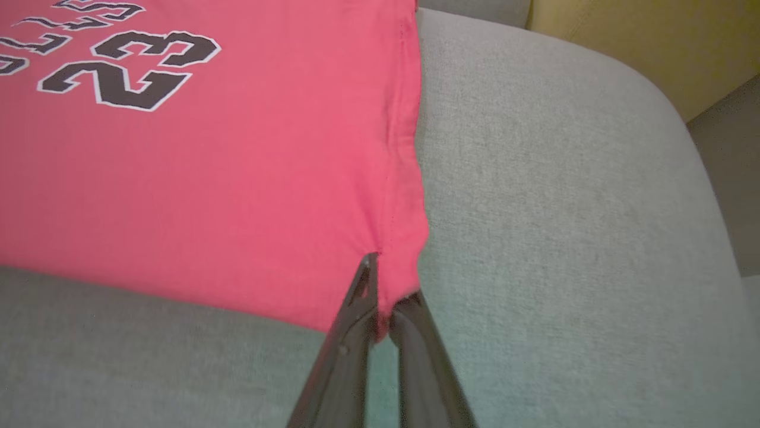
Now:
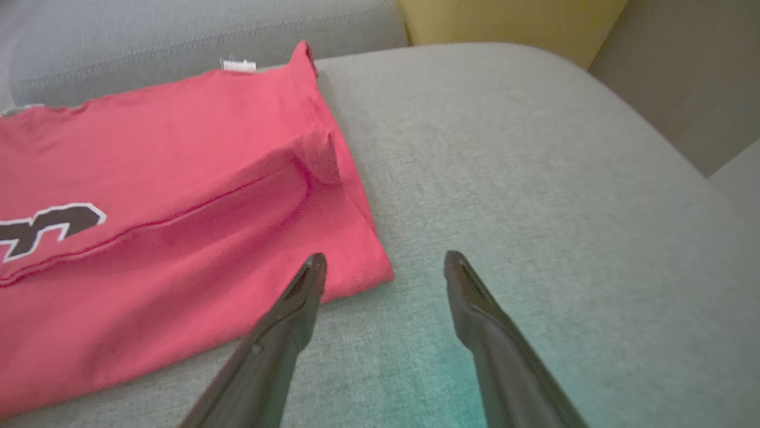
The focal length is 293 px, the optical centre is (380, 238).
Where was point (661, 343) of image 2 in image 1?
[616, 373]
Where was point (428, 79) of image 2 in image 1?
[529, 72]
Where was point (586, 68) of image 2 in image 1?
[686, 121]
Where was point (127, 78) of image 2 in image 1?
out of view
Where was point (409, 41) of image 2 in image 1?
[527, 23]
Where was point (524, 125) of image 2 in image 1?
[597, 152]
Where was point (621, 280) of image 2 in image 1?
[610, 314]
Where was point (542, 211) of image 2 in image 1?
[574, 232]
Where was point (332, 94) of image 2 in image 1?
[437, 53]
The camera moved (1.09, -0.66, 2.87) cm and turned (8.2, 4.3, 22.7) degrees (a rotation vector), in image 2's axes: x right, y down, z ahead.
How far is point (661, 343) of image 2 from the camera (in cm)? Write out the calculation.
In image 1: (616, 373)
Lens distortion: too large to triangulate
Depth by eye ≈ 13.8 cm
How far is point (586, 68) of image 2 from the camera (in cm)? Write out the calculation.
In image 1: (686, 121)
Lens distortion: too large to triangulate
Depth by eye ≈ 49.5 cm
